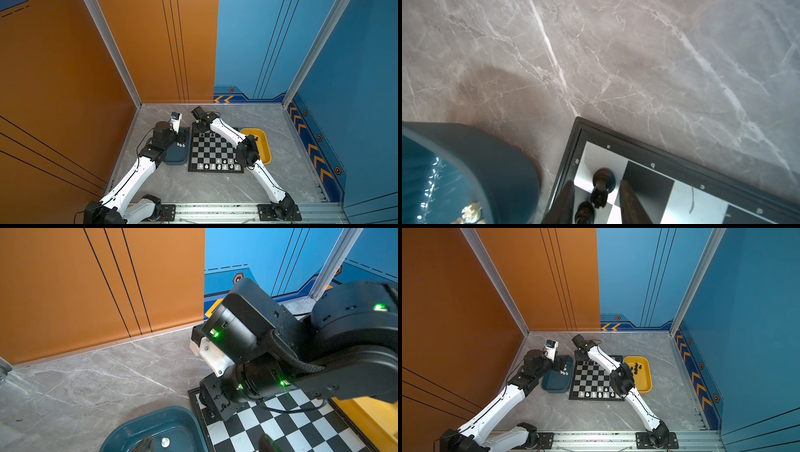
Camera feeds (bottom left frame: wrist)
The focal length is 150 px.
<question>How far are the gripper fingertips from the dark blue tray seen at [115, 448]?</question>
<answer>It measures 9.9 in.</answer>
